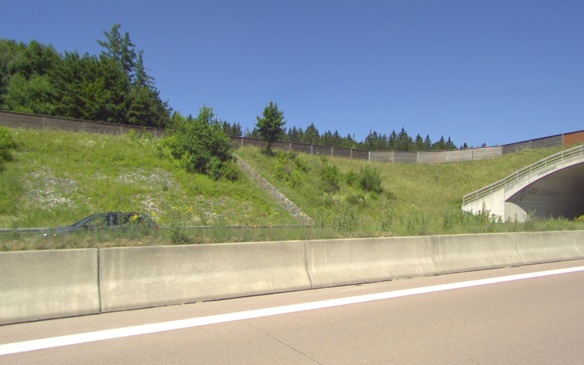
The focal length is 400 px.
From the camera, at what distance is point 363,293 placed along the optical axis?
262 inches

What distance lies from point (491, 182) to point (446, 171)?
8.57m

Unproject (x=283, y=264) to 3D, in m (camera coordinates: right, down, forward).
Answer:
(-0.16, 1.37, 6.95)

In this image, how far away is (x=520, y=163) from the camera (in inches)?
2224

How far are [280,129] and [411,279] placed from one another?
4332 cm

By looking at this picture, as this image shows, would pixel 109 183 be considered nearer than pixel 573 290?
No

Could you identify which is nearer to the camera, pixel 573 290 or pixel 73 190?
pixel 573 290

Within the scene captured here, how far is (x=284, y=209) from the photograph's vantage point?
3681 cm

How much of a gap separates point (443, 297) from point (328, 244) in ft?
6.91

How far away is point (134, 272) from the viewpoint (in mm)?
5491

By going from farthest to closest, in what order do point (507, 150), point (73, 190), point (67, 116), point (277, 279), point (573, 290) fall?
1. point (507, 150)
2. point (67, 116)
3. point (73, 190)
4. point (573, 290)
5. point (277, 279)

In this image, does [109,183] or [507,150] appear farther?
[507,150]

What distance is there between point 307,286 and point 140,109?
184 ft

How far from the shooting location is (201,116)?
135ft

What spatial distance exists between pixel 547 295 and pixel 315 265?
3.87 m

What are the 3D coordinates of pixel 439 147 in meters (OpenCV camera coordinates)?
(23.68, -5.34, 67.93)

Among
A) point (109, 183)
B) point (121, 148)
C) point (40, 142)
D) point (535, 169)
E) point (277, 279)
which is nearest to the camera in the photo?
point (277, 279)

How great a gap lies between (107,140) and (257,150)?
60.6 feet

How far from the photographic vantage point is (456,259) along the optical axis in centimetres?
963

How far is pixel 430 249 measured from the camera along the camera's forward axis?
9.38 m

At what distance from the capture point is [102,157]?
118 feet

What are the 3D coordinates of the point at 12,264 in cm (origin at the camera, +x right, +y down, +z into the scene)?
(-346, 97, 463)

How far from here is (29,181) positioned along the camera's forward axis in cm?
2819
